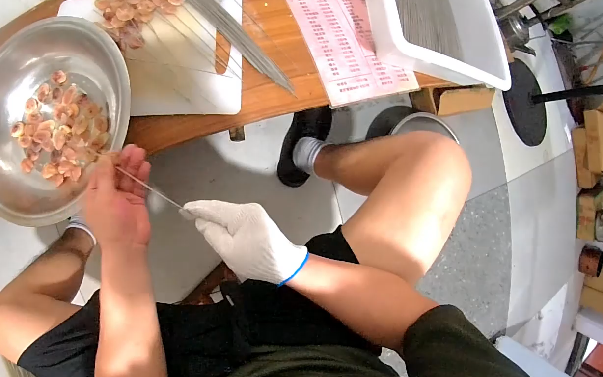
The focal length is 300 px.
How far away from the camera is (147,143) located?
1.488 feet

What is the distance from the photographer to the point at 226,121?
47.7 centimetres

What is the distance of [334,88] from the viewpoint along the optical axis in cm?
52.2

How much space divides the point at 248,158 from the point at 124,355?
591 millimetres

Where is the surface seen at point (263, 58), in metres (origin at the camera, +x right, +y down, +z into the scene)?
(-0.055, -0.224, 0.485)

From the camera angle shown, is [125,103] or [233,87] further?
[233,87]

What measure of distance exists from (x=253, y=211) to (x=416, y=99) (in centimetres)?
71.9

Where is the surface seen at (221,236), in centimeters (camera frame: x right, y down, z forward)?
(-9.0, 5.5, 33.1)

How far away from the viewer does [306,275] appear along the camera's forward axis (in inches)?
13.69

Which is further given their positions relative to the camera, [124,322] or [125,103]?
[125,103]

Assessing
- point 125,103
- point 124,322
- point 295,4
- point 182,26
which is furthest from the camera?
point 295,4

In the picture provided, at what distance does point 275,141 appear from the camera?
79.8 cm

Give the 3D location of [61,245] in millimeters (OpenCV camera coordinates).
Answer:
(-459, 104, 441)

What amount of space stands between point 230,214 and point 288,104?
24.4cm

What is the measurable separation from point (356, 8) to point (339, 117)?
341 mm

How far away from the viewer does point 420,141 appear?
41.4cm

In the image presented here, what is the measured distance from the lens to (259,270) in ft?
1.08

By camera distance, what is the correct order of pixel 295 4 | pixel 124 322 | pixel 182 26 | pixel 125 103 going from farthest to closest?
pixel 295 4, pixel 182 26, pixel 125 103, pixel 124 322

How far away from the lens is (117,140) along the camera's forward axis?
342 millimetres

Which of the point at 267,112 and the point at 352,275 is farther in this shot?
the point at 267,112

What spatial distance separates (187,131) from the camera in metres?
0.47

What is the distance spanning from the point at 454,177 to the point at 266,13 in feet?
1.37

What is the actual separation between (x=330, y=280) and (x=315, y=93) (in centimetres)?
31.9
